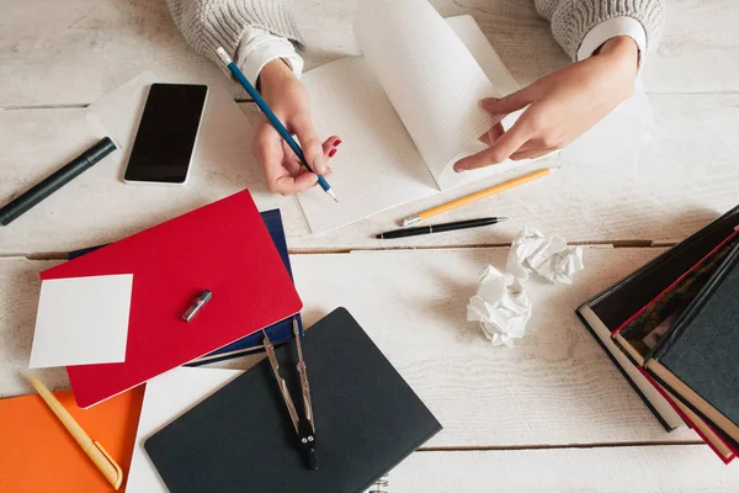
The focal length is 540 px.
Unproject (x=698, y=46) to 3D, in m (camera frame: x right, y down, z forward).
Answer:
(0.49, -0.30, 0.80)

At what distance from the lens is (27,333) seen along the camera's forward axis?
1.97 feet

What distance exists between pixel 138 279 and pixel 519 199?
1.52ft

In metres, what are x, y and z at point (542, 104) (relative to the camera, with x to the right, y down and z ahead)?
(0.21, -0.17, 0.64)

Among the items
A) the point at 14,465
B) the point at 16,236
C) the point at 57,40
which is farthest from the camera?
the point at 57,40

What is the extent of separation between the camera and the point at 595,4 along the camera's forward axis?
73cm

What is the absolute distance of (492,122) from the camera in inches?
25.9

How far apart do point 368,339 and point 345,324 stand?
0.10ft

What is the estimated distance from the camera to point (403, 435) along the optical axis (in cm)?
55

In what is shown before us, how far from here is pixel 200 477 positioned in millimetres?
522

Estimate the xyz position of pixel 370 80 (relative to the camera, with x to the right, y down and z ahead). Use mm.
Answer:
(1, -231, 756)

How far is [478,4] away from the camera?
2.70 ft

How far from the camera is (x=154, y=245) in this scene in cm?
61

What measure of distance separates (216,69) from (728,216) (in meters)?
0.68

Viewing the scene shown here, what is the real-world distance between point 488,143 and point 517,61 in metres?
0.17

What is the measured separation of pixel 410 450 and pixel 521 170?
378 millimetres

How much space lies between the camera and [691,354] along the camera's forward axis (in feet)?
1.74

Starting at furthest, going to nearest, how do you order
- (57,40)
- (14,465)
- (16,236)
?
(57,40) → (16,236) → (14,465)

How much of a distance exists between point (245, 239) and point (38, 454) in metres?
0.29

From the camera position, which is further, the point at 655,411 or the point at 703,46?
the point at 703,46

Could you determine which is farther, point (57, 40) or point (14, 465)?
point (57, 40)

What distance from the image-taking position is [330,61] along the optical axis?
0.78 metres

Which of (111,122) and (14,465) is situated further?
(111,122)
